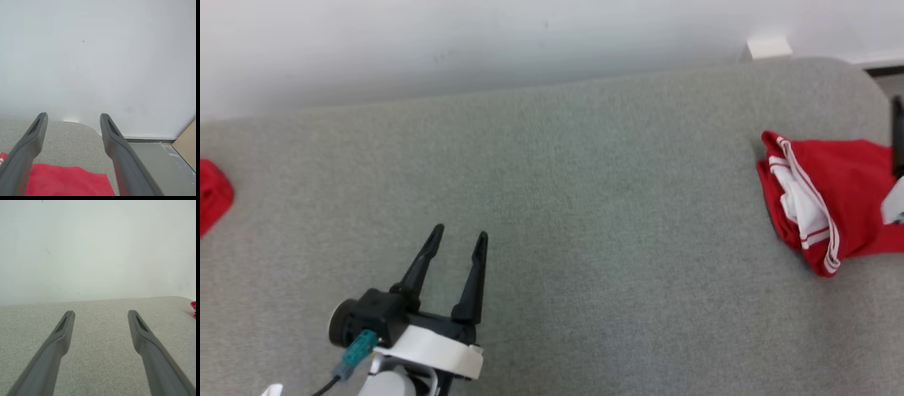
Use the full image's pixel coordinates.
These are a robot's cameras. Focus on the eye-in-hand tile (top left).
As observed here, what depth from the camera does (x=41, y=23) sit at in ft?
1.330

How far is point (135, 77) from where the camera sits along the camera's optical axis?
2.142 ft

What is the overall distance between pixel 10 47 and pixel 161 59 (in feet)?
2.005

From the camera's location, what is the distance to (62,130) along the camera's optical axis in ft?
1.216

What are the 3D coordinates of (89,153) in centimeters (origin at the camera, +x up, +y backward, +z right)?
(-14.2, -34.2, -2.3)

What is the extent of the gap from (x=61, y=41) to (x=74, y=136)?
32.7 cm

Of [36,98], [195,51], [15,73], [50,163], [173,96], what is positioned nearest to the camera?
[50,163]

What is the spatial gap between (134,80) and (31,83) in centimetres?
46.0

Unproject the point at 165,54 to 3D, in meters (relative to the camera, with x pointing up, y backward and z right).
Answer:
(0.186, -0.626, 0.284)

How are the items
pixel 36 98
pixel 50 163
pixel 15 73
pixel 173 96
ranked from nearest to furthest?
pixel 50 163, pixel 15 73, pixel 36 98, pixel 173 96

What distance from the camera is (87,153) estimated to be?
1.109 feet

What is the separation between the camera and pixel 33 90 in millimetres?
524

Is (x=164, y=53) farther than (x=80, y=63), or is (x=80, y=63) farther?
(x=164, y=53)

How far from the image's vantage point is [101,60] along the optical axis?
55.2 cm

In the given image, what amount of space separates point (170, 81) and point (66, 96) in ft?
1.723

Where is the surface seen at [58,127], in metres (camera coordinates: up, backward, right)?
(-0.086, -0.373, -0.113)

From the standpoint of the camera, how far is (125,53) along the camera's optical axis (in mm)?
566

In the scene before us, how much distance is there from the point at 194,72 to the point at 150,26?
0.390 m

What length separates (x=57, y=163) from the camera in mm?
278

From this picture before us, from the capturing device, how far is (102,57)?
21.48 inches

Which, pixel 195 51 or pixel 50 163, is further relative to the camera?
pixel 195 51

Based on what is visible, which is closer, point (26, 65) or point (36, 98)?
point (26, 65)

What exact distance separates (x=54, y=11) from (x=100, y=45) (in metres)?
0.197
